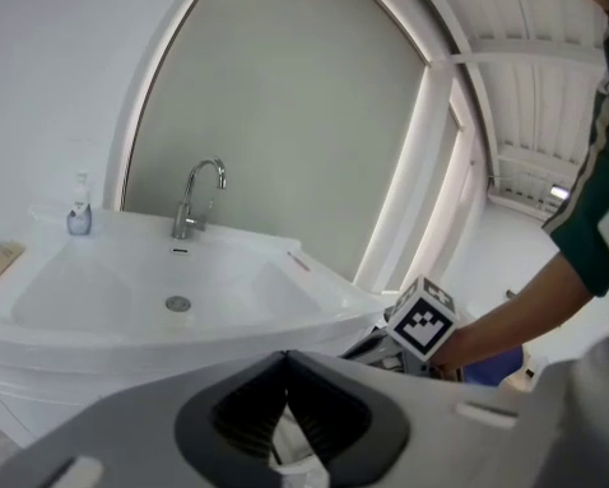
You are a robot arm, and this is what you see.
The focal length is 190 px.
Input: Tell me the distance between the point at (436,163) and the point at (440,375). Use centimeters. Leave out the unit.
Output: 219.0
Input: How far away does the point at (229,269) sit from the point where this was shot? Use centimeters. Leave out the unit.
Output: 59.3
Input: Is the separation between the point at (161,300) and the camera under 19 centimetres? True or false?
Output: False.
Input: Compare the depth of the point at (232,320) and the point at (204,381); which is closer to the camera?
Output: point at (204,381)
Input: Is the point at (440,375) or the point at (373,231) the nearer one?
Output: point at (440,375)
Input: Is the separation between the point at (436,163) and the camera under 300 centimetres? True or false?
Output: True.
